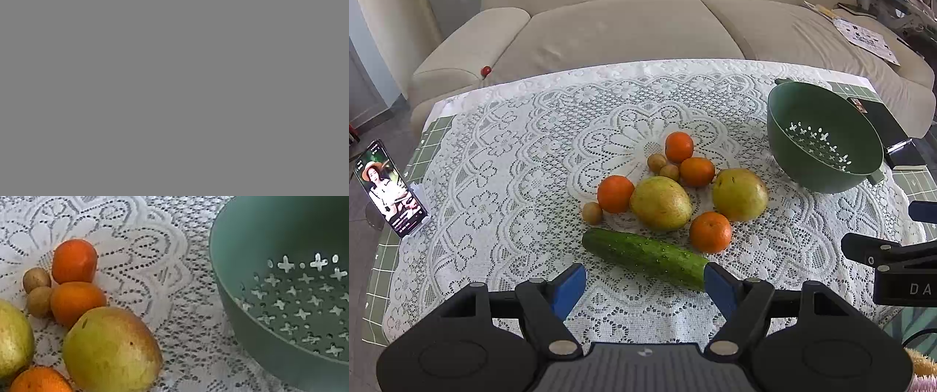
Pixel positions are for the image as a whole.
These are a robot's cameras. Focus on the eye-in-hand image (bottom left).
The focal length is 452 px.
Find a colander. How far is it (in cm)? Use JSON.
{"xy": [340, 289], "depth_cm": 38.9}
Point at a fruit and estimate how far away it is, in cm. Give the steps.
Position in the image: (112, 352)
Edge pixels: (74, 325), (150, 388)
Size in pixels = sqrt((150 - 74)^2 + (388 - 325)^2) = 99 px
Physical size: about 6.6 cm
Distance = focal length * physical size / size in pixels = 452 * 6.6 / 99 = 30.1 cm
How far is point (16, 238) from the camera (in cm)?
43.4
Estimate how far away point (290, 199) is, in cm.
36.5
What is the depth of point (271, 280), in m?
0.392
